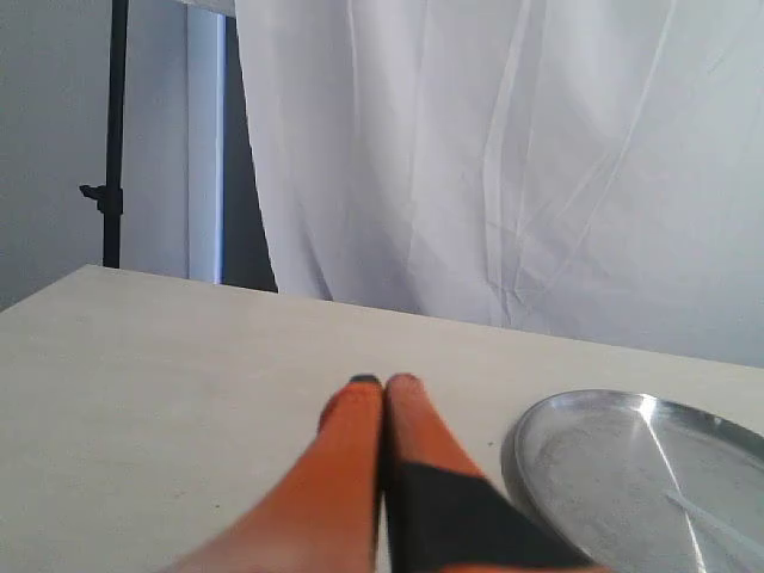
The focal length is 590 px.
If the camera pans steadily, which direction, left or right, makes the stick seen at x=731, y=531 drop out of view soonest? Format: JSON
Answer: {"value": "left"}
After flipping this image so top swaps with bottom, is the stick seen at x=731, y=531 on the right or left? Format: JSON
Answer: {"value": "right"}
